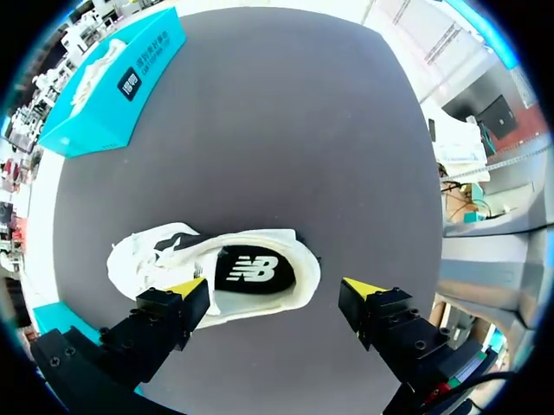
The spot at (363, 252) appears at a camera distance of 25.0 cm.
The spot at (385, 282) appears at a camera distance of 24.5 cm.
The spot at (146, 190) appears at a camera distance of 24.0 cm.
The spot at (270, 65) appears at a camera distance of 28.6 cm.
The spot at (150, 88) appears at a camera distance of 25.3 cm.
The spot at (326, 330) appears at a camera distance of 23.1 cm.
